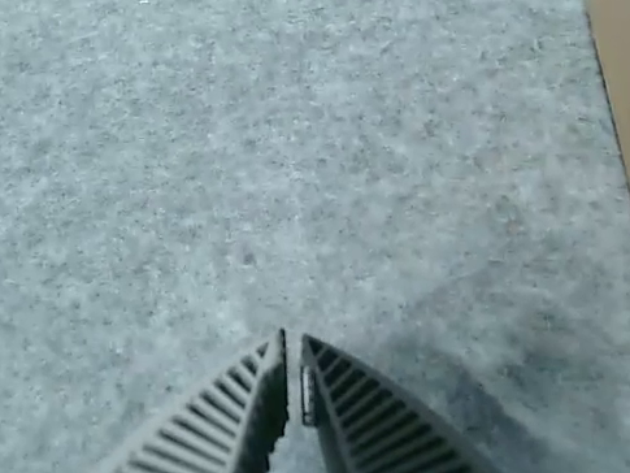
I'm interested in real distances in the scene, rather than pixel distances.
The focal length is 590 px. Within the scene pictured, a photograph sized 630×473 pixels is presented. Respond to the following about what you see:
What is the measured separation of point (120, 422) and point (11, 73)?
0.170m

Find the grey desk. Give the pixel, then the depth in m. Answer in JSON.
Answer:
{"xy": [196, 131], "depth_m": 0.240}

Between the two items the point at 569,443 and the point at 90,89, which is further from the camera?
the point at 90,89

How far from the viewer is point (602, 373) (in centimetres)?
17.6

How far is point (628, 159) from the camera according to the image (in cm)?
21.0

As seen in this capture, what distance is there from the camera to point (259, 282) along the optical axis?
0.201m

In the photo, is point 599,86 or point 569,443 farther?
point 599,86

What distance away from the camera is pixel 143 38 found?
27.2 centimetres

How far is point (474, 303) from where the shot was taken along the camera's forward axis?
0.191 meters

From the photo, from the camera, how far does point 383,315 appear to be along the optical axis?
0.628 feet

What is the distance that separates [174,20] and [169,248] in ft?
0.405

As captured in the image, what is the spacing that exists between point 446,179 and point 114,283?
125 mm

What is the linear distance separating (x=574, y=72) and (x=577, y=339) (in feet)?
0.402

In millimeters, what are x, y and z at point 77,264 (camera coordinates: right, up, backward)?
(-83, -10, -211)

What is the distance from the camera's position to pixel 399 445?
0.088m

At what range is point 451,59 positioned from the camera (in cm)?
25.3

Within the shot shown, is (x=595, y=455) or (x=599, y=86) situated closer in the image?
(x=595, y=455)

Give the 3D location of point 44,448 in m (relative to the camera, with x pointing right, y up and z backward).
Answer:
(-0.080, -0.063, -0.177)
